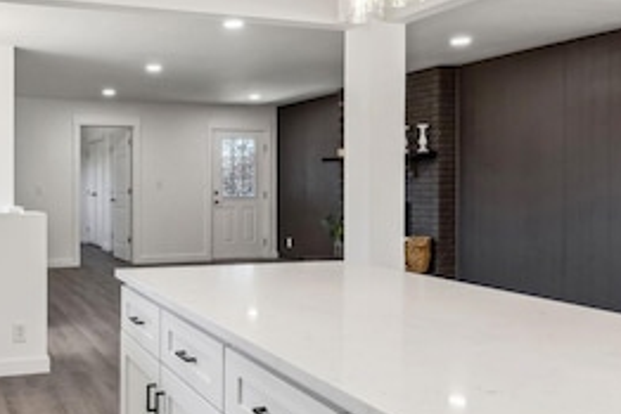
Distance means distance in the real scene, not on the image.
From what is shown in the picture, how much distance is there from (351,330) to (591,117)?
5.30 meters

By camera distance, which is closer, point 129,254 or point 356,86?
point 356,86

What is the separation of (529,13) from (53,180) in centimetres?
589

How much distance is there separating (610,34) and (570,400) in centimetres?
561

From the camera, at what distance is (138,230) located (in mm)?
9076

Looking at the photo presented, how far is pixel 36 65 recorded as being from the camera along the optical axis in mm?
5808

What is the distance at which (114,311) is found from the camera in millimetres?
5796

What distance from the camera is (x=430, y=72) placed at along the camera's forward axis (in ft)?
24.3

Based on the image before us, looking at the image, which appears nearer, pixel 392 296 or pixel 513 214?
pixel 392 296

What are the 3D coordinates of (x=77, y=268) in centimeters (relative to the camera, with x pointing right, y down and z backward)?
(-308, 82, -821)

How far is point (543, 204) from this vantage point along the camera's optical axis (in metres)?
6.65

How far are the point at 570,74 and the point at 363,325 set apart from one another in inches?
213

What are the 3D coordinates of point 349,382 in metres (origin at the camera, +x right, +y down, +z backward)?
(0.05, 0.28, -1.12)

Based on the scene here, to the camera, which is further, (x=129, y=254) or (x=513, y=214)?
(x=129, y=254)

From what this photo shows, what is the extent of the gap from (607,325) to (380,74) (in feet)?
7.93

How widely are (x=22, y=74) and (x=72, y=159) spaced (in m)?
2.25

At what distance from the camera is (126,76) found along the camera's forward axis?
22.3 feet

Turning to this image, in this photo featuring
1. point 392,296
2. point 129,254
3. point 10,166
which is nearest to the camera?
point 392,296

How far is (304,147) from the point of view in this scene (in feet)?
31.2

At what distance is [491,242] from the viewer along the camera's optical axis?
711 centimetres

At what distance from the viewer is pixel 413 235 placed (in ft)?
24.9

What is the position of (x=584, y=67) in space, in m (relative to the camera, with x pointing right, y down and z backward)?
(2.17, -1.19, -6.30)

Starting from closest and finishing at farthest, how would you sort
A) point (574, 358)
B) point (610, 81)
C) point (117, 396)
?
point (574, 358)
point (117, 396)
point (610, 81)
